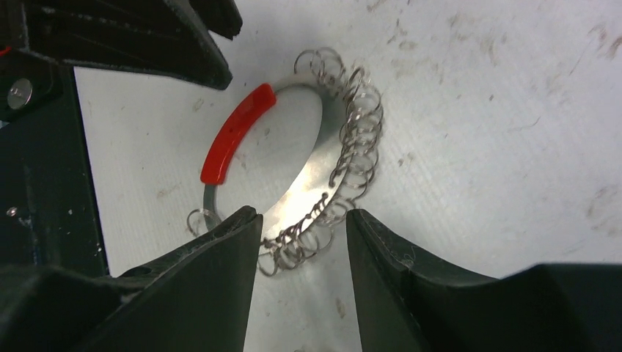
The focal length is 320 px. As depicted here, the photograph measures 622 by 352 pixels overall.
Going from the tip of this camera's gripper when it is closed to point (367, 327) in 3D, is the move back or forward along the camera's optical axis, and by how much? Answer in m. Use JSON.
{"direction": "back", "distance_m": 0.046}

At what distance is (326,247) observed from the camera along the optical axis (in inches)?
7.59

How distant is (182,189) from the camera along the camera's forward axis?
0.230 metres

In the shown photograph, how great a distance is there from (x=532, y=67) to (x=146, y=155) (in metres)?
0.266

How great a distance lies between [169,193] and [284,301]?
0.115 metres

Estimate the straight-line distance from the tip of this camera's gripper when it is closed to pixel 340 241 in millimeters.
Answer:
52

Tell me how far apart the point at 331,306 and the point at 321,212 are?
5.5 cm

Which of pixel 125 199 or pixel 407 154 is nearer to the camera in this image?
pixel 407 154

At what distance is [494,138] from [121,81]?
0.931 feet

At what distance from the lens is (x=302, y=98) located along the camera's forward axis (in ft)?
0.709

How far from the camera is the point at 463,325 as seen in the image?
0.047 meters

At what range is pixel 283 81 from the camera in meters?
0.223

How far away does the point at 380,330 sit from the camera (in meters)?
0.086

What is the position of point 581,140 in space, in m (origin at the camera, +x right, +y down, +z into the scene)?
(0.144, -0.019, 0.166)

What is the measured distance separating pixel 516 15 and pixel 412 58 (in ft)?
0.206

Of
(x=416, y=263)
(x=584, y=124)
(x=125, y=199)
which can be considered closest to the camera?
(x=416, y=263)

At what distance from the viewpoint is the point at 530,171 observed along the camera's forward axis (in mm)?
170

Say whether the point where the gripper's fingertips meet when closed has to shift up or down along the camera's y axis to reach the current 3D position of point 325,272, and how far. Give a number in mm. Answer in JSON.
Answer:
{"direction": "down", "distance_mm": 40}

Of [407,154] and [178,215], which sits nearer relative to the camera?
[407,154]

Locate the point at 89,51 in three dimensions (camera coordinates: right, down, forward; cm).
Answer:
(-9.0, -5.1, 12.9)

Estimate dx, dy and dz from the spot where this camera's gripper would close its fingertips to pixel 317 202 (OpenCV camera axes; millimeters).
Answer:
(8, -2, 50)

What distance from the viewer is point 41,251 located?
10.05 inches

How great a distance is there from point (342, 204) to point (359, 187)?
0.58 inches

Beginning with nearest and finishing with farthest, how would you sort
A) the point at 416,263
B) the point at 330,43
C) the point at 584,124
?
the point at 416,263 → the point at 584,124 → the point at 330,43

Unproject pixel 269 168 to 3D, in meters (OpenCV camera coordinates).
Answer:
(-0.026, -0.005, 0.213)

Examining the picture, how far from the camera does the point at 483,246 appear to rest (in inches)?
6.67

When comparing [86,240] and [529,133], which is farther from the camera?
[86,240]
